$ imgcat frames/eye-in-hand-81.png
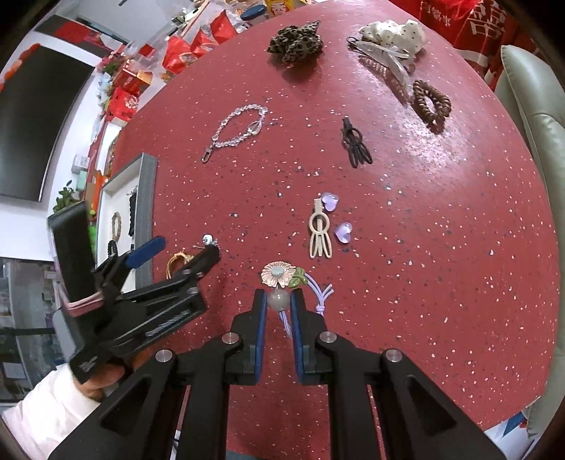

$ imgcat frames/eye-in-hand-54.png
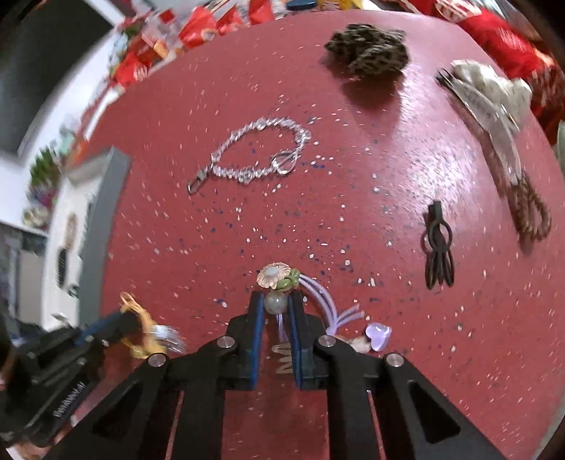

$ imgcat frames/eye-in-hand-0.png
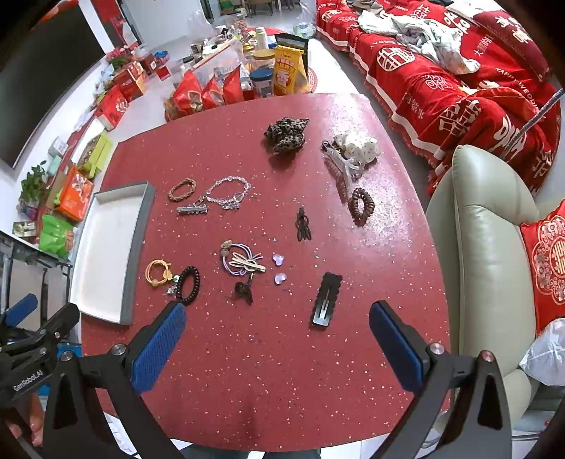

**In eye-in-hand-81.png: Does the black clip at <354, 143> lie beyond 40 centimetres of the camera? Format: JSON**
{"answer": false}

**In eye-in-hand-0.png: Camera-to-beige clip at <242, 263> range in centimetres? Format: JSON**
{"answer_cm": 33.0}

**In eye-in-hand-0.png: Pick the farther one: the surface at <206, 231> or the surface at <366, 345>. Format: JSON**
{"answer": "surface at <206, 231>"}

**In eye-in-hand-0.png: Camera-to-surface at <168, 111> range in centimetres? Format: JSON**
{"answer_cm": 75.9}

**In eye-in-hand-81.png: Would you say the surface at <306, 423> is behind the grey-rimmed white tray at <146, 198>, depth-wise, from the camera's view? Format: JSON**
{"answer": false}

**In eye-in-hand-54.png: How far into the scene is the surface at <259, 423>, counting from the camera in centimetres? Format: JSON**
{"answer_cm": 11.4}

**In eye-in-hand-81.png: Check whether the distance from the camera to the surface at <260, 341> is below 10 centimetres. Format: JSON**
{"answer": true}

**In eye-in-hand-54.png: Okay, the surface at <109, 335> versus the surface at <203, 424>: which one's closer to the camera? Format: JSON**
{"answer": "surface at <203, 424>"}

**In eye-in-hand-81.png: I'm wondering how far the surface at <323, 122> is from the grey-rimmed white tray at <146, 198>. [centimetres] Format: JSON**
{"answer_cm": 28.7}

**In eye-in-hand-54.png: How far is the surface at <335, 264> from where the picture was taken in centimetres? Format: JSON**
{"answer_cm": 13.3}

